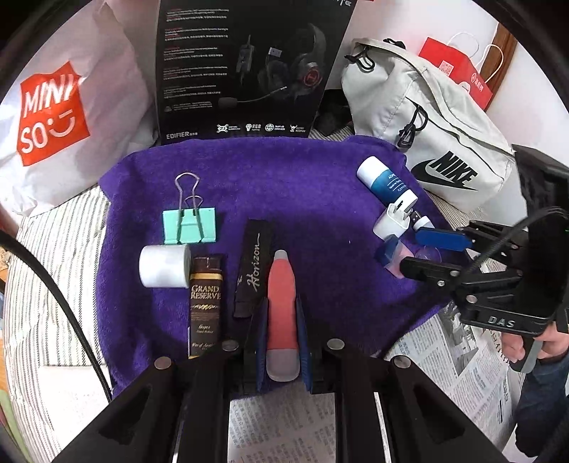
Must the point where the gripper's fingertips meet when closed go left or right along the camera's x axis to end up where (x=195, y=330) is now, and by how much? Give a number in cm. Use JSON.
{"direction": "left", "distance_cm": 5.2}

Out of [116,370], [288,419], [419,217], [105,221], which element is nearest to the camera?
[116,370]

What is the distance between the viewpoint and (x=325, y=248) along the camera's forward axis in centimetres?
18.5

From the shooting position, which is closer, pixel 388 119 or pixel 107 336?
pixel 107 336

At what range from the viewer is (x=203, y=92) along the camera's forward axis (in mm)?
186

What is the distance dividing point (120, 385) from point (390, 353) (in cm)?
18.8

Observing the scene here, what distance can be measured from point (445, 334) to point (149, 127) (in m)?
0.404

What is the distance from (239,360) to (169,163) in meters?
0.181

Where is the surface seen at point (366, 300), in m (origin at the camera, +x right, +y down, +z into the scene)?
(0.070, 0.043, 0.165)

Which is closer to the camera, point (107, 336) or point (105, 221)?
point (107, 336)

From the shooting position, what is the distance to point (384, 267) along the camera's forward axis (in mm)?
181

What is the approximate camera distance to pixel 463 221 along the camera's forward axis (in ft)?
0.964

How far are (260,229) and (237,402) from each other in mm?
126

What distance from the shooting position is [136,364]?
0.085 meters

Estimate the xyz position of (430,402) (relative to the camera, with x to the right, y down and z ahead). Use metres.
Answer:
(0.047, 0.049, 0.044)

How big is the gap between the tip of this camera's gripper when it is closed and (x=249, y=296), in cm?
2.2

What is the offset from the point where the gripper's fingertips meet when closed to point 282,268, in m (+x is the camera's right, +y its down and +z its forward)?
(0.001, -0.022, 0.006)

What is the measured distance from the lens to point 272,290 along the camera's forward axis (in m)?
0.125

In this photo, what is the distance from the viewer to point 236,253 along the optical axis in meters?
0.165

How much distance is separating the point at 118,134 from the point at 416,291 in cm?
33.8

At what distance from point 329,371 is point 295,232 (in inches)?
5.18

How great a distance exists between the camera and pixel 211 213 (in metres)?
0.158

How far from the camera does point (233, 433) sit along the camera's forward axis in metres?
0.099

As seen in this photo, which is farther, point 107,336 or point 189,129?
point 189,129

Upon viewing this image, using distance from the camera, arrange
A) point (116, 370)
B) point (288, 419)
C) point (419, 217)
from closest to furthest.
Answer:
point (116, 370) < point (288, 419) < point (419, 217)

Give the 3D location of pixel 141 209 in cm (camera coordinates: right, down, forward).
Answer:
(-11.7, -3.2, 15.5)

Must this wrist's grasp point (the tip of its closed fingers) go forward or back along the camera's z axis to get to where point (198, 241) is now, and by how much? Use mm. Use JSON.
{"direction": "forward", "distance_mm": 29}
